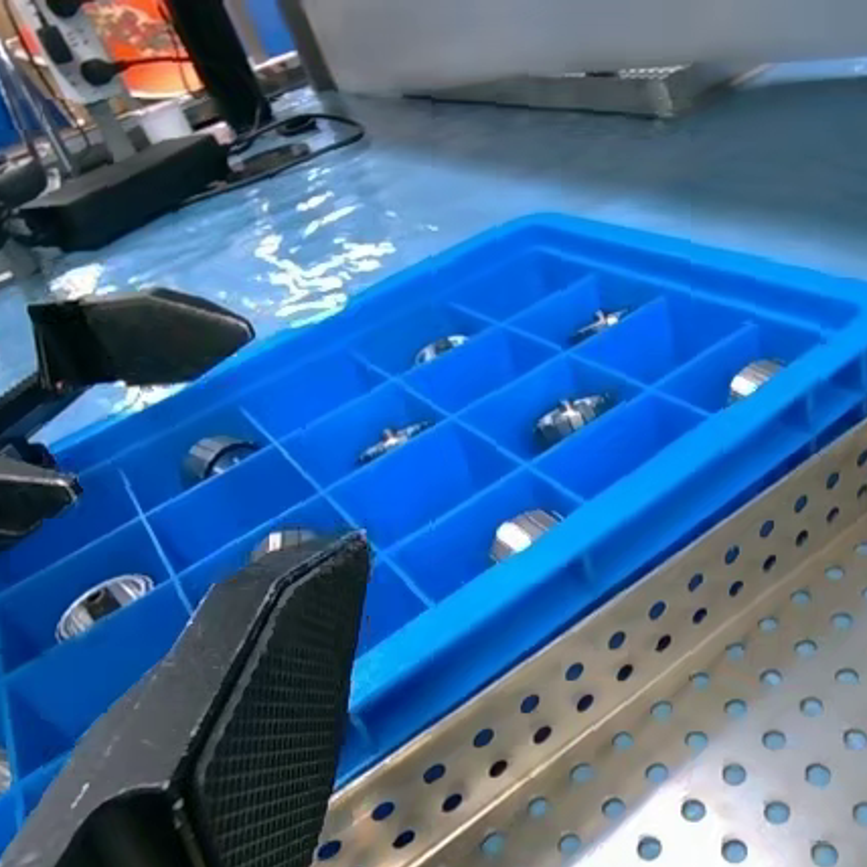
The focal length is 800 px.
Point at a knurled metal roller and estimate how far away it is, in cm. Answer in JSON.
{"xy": [572, 414], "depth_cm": 30.1}
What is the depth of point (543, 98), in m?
0.87
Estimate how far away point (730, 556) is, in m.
0.24
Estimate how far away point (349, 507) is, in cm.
28.8
